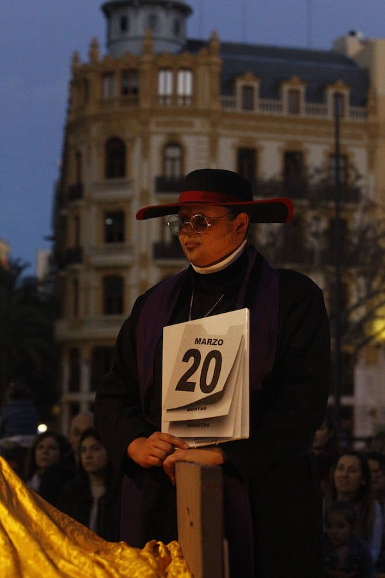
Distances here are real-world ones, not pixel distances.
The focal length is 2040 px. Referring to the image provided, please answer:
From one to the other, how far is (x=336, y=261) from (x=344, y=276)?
2030 centimetres

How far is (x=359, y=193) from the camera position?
2915 inches

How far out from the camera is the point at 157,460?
20.6 ft

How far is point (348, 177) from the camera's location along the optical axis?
62404mm

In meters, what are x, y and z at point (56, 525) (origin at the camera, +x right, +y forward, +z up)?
(-0.37, 5.51, -0.64)

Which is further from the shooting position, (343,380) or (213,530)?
(343,380)

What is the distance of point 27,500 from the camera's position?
5.56 m

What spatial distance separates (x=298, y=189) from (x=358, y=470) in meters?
48.0

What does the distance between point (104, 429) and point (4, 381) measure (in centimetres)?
6786

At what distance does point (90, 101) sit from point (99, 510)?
66.3 metres

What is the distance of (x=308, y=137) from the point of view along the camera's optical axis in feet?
257

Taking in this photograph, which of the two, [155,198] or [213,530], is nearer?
[213,530]

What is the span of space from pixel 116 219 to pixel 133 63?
6.00 m

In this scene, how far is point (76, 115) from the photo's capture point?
79.9 metres

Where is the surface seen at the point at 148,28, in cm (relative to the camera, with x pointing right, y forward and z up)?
(-169, 7851, 1003)

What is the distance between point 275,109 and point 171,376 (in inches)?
2873

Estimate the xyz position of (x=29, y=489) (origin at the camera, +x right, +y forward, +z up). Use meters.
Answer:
(-0.45, 5.66, -0.56)

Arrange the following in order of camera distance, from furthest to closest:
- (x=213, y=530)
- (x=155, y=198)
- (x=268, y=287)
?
(x=155, y=198) > (x=268, y=287) > (x=213, y=530)

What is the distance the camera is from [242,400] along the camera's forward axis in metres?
6.10

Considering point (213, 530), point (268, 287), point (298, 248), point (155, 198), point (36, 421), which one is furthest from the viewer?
point (155, 198)

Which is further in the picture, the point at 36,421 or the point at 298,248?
the point at 298,248

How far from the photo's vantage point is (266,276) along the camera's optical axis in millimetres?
6886

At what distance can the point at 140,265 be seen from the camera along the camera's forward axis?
76.6 metres
